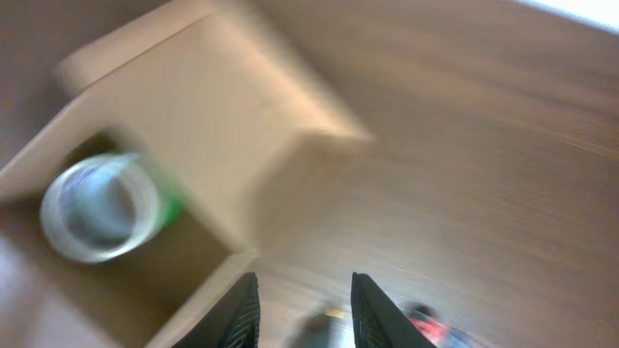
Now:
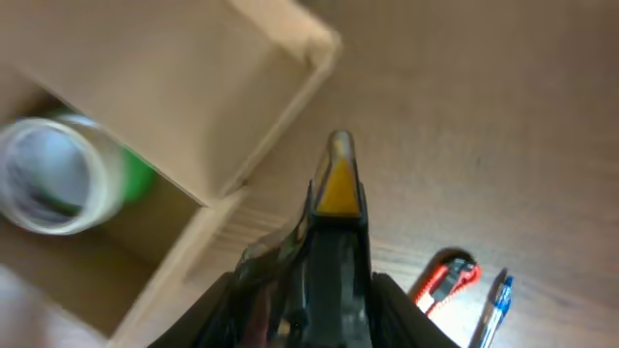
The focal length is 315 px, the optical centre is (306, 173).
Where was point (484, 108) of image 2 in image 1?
[448, 195]
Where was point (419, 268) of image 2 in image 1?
hidden
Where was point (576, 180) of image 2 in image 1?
[510, 257]
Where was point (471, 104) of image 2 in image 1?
[439, 191]
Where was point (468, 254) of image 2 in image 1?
[428, 309]
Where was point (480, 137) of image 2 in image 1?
[443, 217]
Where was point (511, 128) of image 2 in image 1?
[466, 212]
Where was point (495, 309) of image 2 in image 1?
out of view
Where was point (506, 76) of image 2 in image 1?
[465, 173]
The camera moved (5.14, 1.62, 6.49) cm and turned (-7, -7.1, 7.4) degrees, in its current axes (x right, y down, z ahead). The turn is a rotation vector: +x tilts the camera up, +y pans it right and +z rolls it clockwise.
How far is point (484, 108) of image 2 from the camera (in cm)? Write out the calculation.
In image 1: (448, 195)
Lens distortion: small
Corrected for the turn = (448, 195) rotated by (7, 7.1, -7.4) degrees = (498, 134)
Shift in y = 134 - 108 = 26 px
Pixels from centre = 134 - 173 = -39 px
Depth = (focal length * move down - pixels from centre * move ahead) / shift = (315 * 1.62 - (-39) * 6.49) / 26 = (510.3 - (-253.11)) / 26 = 763.41 / 26 = 29.4 cm
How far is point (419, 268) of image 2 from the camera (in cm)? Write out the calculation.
In image 1: hidden, so can't triangulate
Depth by eye ≈ 30.8 cm
